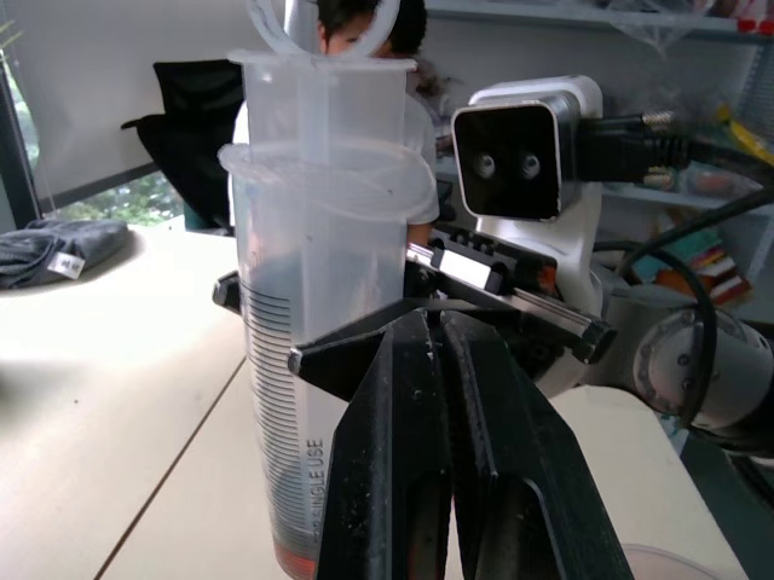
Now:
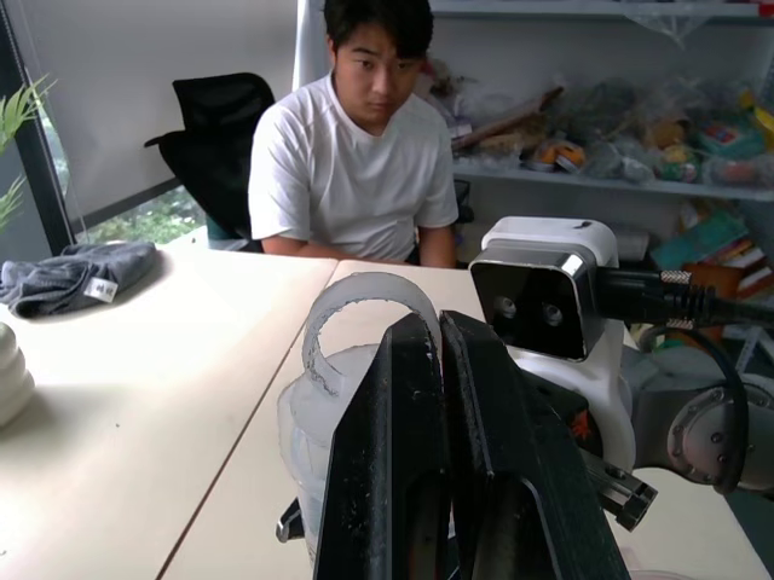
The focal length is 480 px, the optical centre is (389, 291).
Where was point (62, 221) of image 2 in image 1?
[30, 198]
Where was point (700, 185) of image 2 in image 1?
[677, 194]
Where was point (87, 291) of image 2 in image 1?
[51, 266]
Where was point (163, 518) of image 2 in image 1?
[120, 497]
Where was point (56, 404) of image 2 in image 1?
[11, 379]
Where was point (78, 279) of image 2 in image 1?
[41, 253]
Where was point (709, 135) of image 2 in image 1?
hidden
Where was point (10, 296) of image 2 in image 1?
out of view
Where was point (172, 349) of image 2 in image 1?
[139, 328]
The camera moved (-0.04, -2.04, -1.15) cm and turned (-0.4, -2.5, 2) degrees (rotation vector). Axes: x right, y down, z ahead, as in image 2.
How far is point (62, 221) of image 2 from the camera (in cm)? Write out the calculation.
In image 1: (30, 198)
Lens distortion: too large to triangulate
Depth: about 86.4 cm
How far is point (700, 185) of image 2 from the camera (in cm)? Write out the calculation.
In image 1: (677, 194)
Lens distortion: small
Without the rotation = (677, 194) rotated by (0.4, 2.5, -2) degrees = (703, 177)
Shift in y = 177 - 185 = -8 px, too small to triangulate
Depth: about 141.6 cm
